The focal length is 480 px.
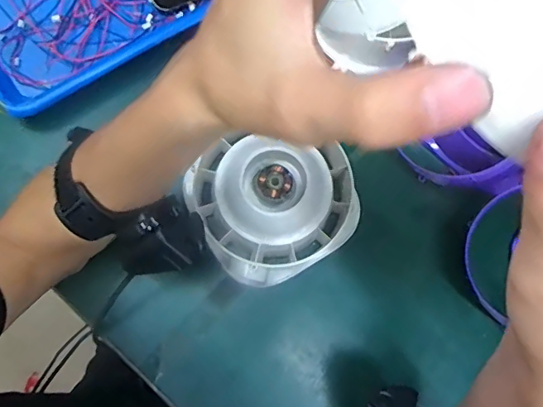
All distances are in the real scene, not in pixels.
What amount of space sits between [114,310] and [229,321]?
0.099m

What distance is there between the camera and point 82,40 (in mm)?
440

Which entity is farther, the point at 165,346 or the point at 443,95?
the point at 165,346

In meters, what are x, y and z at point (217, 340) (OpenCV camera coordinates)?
(-0.047, 0.118, 0.415)

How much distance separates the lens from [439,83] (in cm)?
11.4

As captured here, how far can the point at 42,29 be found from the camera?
1.435ft

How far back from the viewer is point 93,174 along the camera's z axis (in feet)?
0.878

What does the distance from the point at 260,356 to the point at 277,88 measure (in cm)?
31.3

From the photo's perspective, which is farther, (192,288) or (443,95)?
(192,288)

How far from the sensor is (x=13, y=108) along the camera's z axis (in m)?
0.406

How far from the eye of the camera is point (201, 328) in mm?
417

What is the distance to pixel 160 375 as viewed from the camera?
40.2 cm

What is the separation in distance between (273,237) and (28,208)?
0.175m

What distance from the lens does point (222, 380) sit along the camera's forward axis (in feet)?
1.335

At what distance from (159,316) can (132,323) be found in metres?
0.023

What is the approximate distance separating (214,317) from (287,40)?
1.034ft

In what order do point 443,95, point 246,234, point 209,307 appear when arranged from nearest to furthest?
point 443,95
point 246,234
point 209,307

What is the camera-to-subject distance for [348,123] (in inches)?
4.93

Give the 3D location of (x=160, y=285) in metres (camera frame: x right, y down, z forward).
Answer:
(-0.098, 0.073, 0.425)

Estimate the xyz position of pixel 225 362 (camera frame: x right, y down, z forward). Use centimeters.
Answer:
(-3.9, 13.6, 41.1)

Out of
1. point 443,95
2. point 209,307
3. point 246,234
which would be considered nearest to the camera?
point 443,95

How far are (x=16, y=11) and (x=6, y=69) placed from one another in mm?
56
